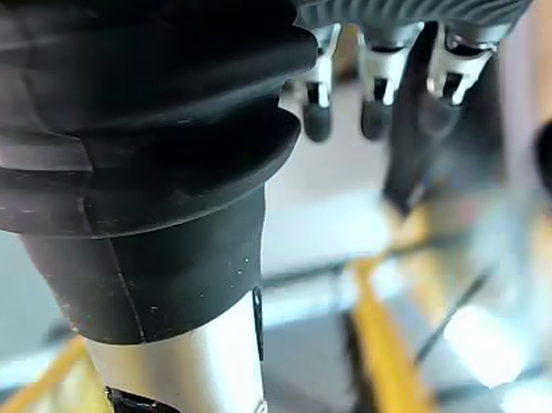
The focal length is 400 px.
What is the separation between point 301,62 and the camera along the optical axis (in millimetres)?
67

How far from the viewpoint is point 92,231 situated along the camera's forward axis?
60 mm

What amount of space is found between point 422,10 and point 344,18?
1.7 cm

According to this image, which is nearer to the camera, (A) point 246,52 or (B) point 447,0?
(A) point 246,52

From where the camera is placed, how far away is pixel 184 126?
0.193 ft

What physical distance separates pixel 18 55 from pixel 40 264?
0.04 meters

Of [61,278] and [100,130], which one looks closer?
[100,130]

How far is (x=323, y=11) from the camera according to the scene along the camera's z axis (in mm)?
86

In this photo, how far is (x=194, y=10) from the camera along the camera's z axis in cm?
5.2

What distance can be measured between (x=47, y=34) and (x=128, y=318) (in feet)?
0.16

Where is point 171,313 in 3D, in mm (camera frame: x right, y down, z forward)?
(-19, 19, 77)

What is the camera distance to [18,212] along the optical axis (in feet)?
0.20

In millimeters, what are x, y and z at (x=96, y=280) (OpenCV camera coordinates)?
(-29, 12, 71)

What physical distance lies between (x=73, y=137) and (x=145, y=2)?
0.02m

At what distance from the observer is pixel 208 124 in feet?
0.20

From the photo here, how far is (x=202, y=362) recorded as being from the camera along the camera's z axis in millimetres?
86

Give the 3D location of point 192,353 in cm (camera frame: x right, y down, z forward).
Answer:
(-1.6, 2.9, 8.4)

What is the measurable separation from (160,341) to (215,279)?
0.02 meters

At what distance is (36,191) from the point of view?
2.32 inches

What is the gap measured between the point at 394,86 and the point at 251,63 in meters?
0.14

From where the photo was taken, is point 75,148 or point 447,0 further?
point 447,0
